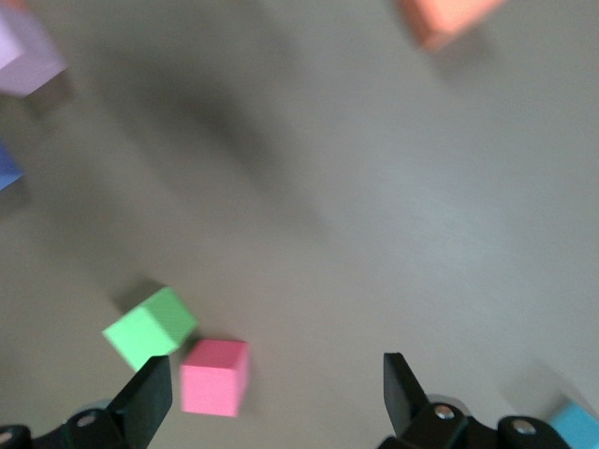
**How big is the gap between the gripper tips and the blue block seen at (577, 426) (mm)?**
About 442 millimeters.

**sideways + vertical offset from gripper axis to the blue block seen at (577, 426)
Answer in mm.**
Right 327 millimeters, then down 196 millimeters.

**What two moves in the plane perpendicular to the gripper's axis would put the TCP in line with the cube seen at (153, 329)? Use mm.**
Left 147 millimeters, then down 77 millimeters.

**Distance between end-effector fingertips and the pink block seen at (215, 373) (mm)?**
About 265 millimeters.

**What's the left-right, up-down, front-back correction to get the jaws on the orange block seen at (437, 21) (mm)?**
Right 132 millimeters, then up 221 millimeters, then forward 178 millimeters.

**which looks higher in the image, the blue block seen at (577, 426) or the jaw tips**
The jaw tips.

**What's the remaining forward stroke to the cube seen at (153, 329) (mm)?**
About 217 millimeters.

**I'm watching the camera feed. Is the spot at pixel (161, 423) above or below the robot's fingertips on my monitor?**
Below.

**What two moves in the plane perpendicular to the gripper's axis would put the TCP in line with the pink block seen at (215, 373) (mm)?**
Left 81 millimeters, then down 127 millimeters.

